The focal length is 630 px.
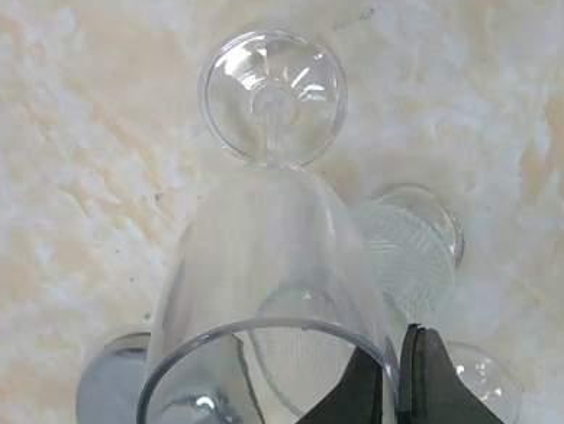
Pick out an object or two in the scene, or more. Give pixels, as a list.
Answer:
- wine glass [258,257]

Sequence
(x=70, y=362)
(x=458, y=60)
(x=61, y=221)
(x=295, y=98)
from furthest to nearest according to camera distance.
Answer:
(x=70, y=362), (x=61, y=221), (x=295, y=98), (x=458, y=60)

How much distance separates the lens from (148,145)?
14.80 inches

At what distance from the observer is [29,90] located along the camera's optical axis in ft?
1.324

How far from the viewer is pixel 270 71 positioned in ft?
1.069

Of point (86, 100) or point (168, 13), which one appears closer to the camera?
point (168, 13)

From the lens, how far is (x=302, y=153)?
1.089 feet

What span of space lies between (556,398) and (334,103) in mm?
191

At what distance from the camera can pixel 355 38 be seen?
30.0 cm

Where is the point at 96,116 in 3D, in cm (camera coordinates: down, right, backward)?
(-5.3, -10.2, -38.7)

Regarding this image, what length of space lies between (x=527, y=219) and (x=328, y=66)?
0.398ft

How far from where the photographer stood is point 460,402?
0.305 ft

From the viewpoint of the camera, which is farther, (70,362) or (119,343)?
(70,362)

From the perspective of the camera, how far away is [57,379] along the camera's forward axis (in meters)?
0.482

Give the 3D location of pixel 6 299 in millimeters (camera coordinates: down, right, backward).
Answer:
(63, -188, -476)

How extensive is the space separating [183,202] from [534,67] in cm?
20.8

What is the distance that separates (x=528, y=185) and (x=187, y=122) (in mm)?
185

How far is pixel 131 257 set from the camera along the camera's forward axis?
0.410 meters
